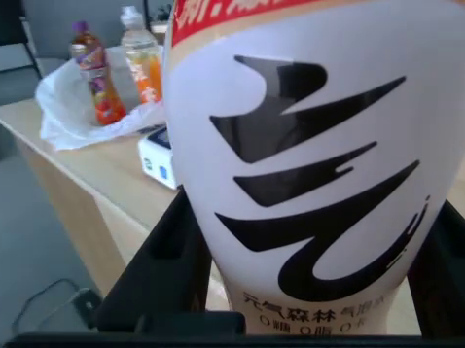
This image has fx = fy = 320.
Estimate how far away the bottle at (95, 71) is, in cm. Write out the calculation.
True size ≈ 6.0 cm
Edges: (83, 77), (109, 66)
Size in the image = sqrt((109 - 83)^2 + (77 - 66)^2) = 28 px
Depth = focal length * true size / size in the image = 320 * 6.0 / 28 = 68.6 cm
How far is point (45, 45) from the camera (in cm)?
123.6
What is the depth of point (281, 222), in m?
0.068
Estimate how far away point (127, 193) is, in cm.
46.0
